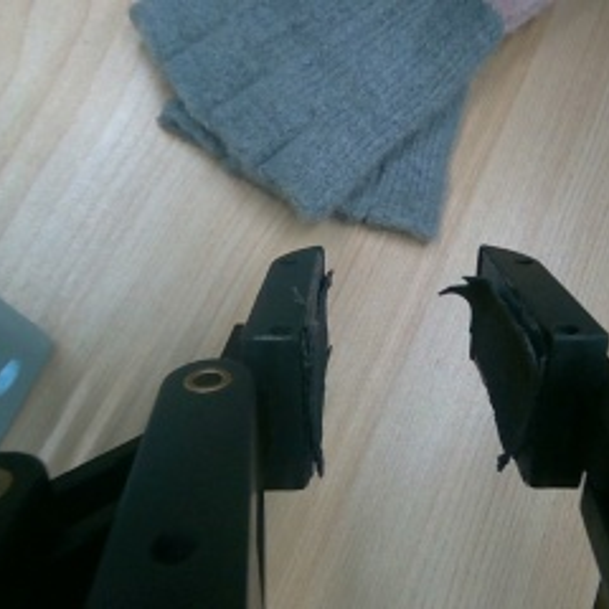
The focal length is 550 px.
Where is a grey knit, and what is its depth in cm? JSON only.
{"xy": [318, 82], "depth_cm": 18.5}
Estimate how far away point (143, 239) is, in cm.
16.6
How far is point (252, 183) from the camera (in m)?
0.178
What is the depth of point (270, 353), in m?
0.079
